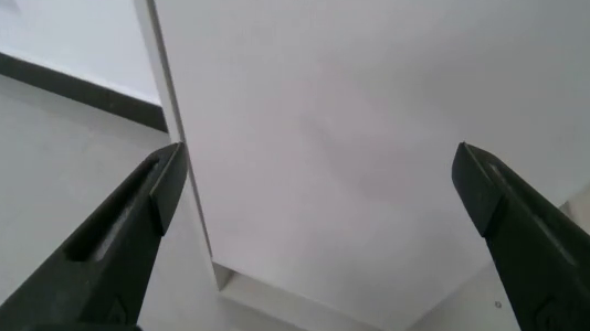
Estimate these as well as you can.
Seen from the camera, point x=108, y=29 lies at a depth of 0.615 m.
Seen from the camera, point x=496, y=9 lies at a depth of 0.146 m.
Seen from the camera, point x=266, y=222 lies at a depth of 0.336 m.
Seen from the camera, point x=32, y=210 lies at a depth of 0.662 m.
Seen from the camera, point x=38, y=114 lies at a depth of 0.797 m.
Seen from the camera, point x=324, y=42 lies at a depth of 0.181 m.
